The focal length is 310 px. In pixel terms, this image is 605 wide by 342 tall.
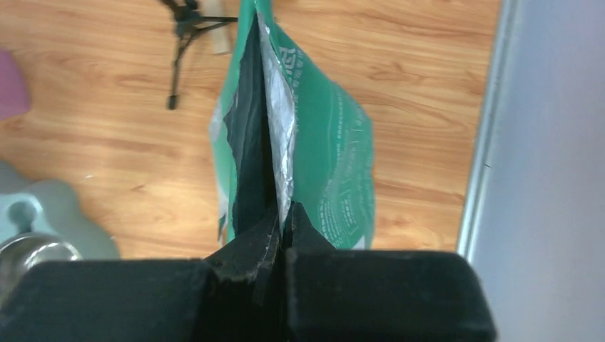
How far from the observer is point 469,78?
469 mm

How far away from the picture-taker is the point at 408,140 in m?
0.47

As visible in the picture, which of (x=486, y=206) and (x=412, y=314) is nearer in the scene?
(x=412, y=314)

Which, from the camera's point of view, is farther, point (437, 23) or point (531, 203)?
point (437, 23)

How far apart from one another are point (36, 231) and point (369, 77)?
0.51m

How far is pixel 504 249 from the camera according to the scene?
0.46 m

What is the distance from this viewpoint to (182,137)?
18.00 inches

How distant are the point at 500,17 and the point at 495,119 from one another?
0.15 metres

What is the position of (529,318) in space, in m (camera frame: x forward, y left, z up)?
(0.411, -0.311, -0.203)

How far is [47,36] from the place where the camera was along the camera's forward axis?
437 mm

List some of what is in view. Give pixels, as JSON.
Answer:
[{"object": "bag", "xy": [335, 164]}]

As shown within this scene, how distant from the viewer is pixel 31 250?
43.6cm

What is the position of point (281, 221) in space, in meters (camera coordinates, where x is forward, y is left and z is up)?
(0.117, 0.007, -0.020)

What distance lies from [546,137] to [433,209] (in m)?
0.18

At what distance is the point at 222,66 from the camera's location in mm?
451

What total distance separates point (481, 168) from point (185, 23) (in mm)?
484

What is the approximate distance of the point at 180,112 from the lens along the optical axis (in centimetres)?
45.4

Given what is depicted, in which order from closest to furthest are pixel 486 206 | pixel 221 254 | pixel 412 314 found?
pixel 412 314, pixel 221 254, pixel 486 206
